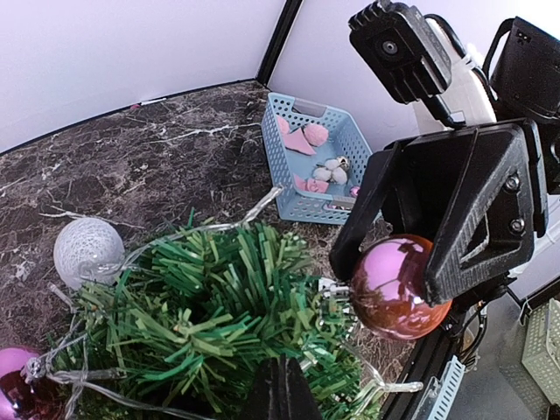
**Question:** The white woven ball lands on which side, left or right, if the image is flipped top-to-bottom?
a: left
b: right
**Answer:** a

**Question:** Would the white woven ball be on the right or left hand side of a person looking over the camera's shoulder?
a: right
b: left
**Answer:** b

